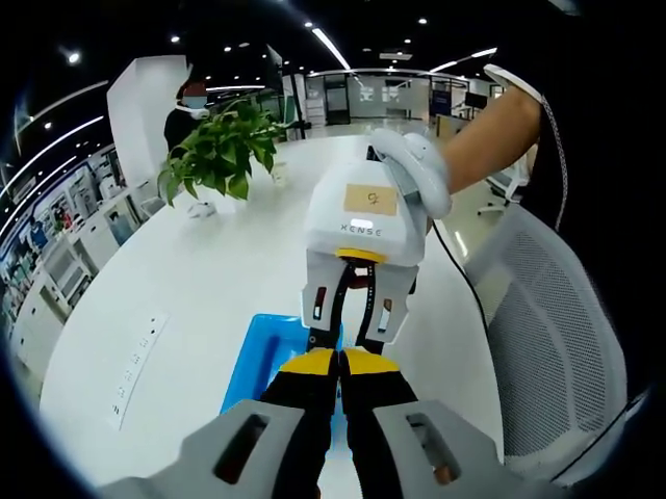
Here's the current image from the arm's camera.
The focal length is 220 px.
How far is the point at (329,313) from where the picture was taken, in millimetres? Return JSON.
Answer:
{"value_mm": 166}
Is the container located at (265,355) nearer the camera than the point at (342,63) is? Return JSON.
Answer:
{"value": true}
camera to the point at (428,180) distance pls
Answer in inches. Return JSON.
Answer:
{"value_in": 3.9}
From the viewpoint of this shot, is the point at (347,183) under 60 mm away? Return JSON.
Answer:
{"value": false}
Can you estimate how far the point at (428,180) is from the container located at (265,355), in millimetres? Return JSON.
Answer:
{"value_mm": 290}
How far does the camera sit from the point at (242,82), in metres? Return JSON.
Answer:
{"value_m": 4.111}
